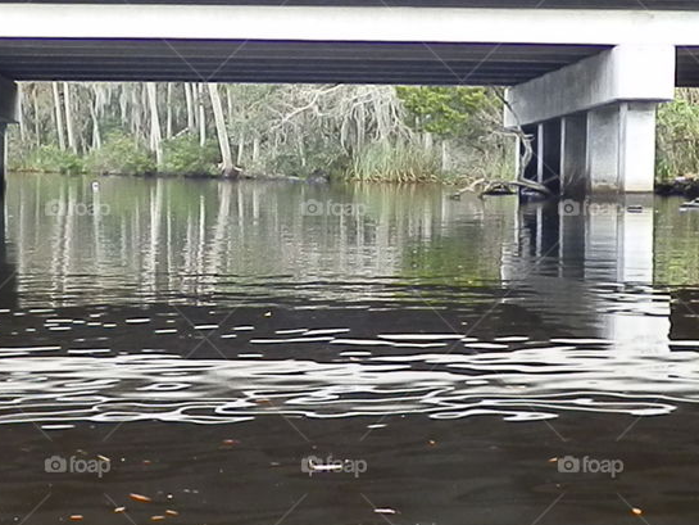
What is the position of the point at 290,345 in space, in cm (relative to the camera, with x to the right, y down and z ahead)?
(-44, 63, 1233)

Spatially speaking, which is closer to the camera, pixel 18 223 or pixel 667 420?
pixel 667 420

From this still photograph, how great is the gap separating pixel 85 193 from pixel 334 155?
22.1 meters

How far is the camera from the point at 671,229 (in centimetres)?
3204

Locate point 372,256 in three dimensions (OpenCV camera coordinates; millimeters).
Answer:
(320, -89, 22800)

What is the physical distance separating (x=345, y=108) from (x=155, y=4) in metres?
39.3

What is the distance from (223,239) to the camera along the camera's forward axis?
26966 mm

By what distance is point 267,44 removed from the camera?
39.6 m

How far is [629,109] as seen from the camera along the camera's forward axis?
4310cm

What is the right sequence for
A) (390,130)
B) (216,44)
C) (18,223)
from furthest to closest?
(390,130) > (216,44) > (18,223)

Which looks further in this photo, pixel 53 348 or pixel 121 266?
pixel 121 266

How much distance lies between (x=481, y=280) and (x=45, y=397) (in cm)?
949

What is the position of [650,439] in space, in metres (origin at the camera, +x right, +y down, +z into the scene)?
(1.58, 0.93, 8.61)

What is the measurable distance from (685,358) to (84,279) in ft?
27.8

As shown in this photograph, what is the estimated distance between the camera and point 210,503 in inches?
278

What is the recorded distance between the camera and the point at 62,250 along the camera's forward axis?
23566 millimetres

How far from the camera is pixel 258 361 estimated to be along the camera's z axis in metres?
11.4

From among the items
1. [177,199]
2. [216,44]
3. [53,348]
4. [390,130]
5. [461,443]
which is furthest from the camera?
[390,130]

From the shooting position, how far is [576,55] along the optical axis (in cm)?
4460

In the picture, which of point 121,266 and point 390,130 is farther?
point 390,130

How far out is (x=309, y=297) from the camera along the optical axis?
1630 cm

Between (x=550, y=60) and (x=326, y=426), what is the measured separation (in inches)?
1505

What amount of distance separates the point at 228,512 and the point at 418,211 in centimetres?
3391
